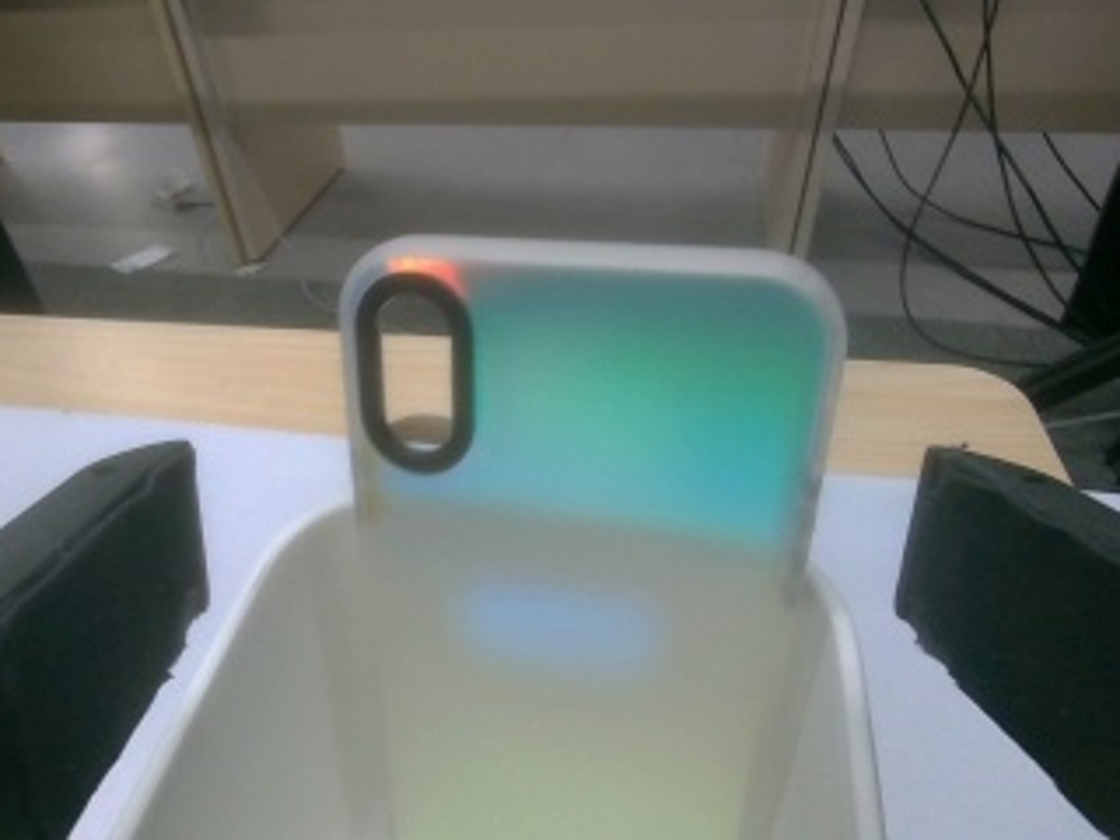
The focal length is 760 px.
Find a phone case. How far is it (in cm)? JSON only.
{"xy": [586, 519], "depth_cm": 12.5}
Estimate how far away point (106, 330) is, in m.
0.415
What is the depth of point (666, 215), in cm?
183.6
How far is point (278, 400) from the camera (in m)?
0.352
